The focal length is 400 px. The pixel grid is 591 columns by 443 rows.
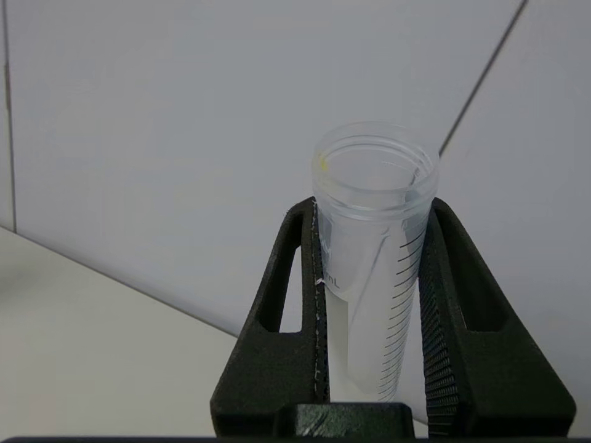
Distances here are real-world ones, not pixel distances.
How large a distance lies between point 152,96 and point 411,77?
230 mm

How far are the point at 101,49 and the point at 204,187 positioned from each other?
0.147m

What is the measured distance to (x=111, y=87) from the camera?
15.14 inches

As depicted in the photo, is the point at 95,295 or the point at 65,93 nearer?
the point at 65,93

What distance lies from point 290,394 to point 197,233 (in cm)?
35.4

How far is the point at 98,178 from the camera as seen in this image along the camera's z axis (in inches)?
17.20

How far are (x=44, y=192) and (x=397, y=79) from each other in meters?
0.396

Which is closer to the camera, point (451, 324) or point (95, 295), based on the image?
point (451, 324)

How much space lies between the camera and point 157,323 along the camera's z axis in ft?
1.477

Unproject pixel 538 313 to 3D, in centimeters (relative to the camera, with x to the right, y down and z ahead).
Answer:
(23.3, 8.8, 36.0)

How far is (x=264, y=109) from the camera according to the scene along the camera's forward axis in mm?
351

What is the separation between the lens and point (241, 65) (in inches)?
13.39

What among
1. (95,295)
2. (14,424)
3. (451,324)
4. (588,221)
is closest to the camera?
(451,324)

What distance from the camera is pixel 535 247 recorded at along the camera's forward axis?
333 millimetres

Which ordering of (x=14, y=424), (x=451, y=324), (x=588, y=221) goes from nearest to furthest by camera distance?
(x=451, y=324) < (x=588, y=221) < (x=14, y=424)

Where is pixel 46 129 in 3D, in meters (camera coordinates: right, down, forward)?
(-0.249, -0.092, 0.428)

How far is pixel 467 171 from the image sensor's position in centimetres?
32.2

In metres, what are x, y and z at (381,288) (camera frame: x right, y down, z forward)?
(0.035, 0.027, 0.159)

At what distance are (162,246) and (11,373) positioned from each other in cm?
16.8

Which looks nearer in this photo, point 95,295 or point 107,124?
point 107,124

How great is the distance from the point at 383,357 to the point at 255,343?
0.320 feet

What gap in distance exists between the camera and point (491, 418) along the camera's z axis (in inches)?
3.28

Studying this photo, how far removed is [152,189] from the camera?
1.388 feet
